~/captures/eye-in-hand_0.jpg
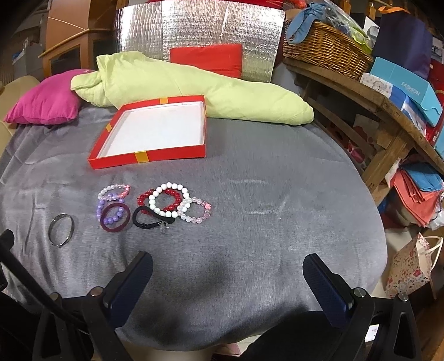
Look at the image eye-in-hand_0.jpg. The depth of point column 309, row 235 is 10.2 inches.
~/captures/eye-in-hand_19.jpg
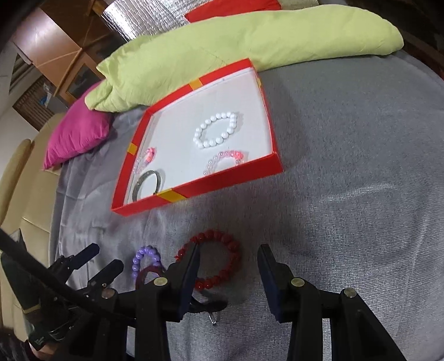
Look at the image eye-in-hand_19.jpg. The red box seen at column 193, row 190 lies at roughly 7.8 inches from the camera.
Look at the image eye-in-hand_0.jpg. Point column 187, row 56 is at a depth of 33.2 inches.
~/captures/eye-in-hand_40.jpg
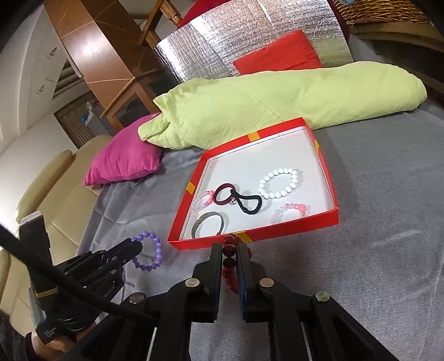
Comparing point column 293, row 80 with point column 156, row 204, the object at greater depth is point column 156, row 204.
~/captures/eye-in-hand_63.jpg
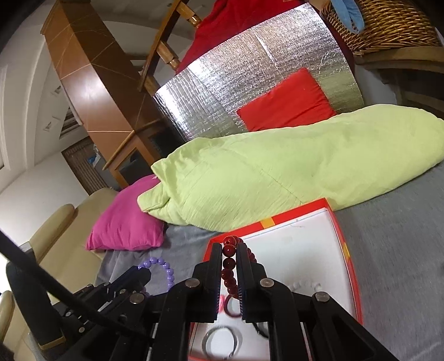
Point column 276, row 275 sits 9.7 inches from the camera.
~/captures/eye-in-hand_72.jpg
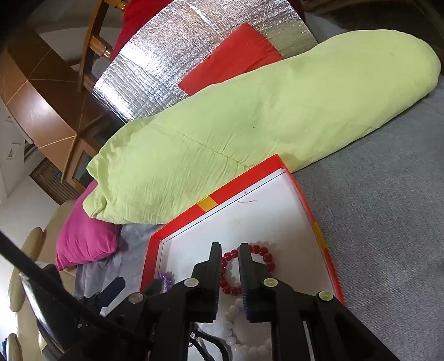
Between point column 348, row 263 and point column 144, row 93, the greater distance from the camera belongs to point column 144, row 93.
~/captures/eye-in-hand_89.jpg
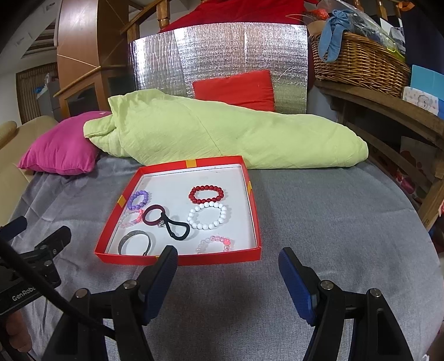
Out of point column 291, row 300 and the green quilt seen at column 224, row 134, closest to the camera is point column 291, row 300.
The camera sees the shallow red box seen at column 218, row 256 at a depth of 8.5 inches.
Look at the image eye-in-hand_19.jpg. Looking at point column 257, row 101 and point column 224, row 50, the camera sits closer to point column 257, row 101.
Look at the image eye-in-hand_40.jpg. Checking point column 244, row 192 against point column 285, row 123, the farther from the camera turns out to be point column 285, row 123.
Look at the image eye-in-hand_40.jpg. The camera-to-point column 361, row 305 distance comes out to 3.9 inches.
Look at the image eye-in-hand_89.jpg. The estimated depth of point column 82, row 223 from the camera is 12.5 inches.
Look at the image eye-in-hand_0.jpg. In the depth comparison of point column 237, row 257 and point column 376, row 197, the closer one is point column 237, row 257.
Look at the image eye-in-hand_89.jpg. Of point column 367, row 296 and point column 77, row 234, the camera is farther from point column 77, row 234.
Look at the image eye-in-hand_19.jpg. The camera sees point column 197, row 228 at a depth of 7.3 inches.
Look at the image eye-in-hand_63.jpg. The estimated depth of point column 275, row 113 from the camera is 29.4 inches.
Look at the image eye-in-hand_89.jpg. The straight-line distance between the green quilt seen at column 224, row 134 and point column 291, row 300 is 14.8 inches.
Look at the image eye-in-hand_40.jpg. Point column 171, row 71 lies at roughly 37.5 inches from the camera.
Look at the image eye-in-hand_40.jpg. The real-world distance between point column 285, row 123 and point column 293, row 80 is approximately 4.4 inches.
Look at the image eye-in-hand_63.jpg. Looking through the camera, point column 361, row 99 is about 23.6 inches away.
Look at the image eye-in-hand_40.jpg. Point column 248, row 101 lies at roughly 15.7 inches from the camera.
